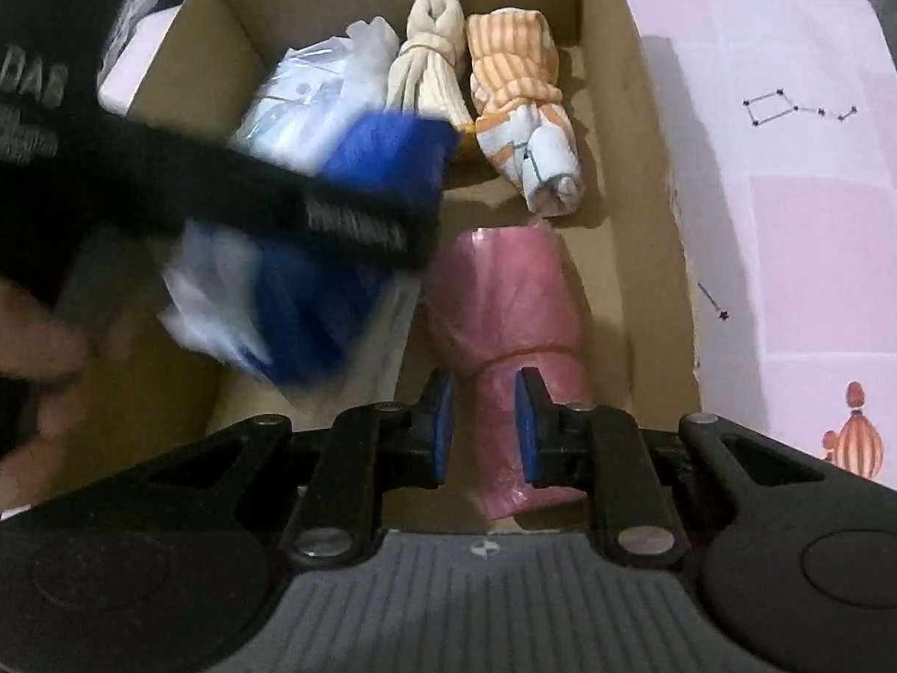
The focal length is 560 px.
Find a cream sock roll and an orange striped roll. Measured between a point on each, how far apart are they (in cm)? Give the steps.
Cream sock roll: pixel (434, 54), depth ≈ 28.5 cm
Orange striped roll: pixel (519, 69), depth ≈ 27.8 cm
Gap across the image ≈ 4.6 cm
Depth gap = 28.5 − 27.8 = 0.7 cm
Total distance = √(gap across the image² + depth gap²) = √(4.6² + 0.7²) = 4.7 cm
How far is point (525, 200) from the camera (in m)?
0.282
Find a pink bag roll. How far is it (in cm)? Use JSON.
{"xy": [504, 291], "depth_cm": 21.5}
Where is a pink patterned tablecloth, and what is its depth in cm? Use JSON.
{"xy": [821, 188], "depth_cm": 26.0}
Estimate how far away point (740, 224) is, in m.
0.258
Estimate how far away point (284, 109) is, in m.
0.283
